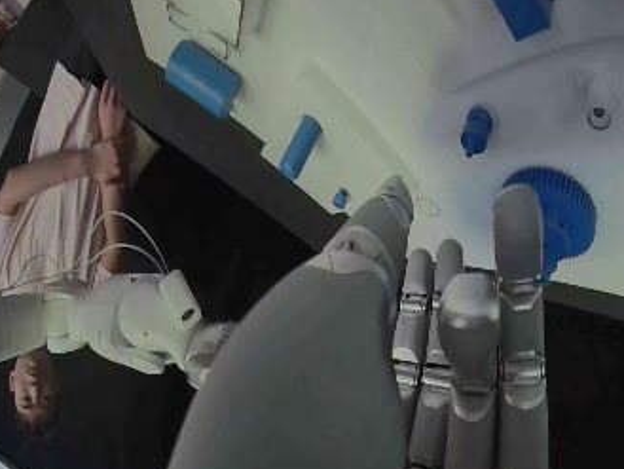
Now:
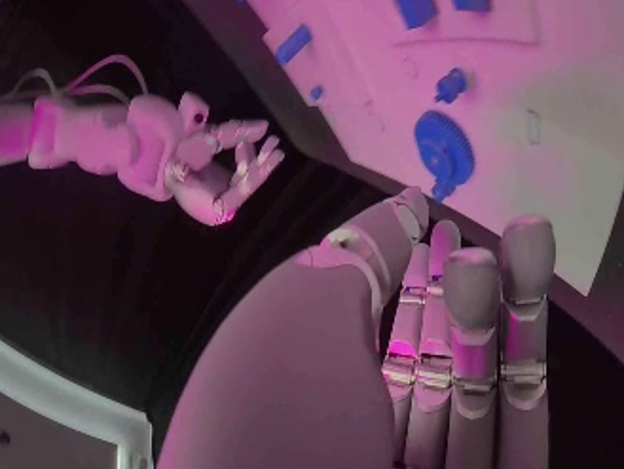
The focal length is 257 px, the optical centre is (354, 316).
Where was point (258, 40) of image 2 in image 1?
[259, 159]
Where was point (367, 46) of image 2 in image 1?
[405, 109]
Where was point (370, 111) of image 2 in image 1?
[420, 197]
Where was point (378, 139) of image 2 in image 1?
[434, 228]
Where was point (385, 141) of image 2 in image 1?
[446, 228]
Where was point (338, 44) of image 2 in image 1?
[360, 123]
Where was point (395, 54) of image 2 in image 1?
[456, 103]
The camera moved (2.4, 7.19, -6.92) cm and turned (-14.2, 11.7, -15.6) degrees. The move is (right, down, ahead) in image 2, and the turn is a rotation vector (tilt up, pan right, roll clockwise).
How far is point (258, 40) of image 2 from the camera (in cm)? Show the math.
Match in image 1: (259, 159)
Lens distortion: too large to triangulate
Depth by eye: about 31.6 cm
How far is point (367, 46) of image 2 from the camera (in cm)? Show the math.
Match in image 1: (405, 109)
Lens distortion: too large to triangulate
Depth by eye: about 18.1 cm
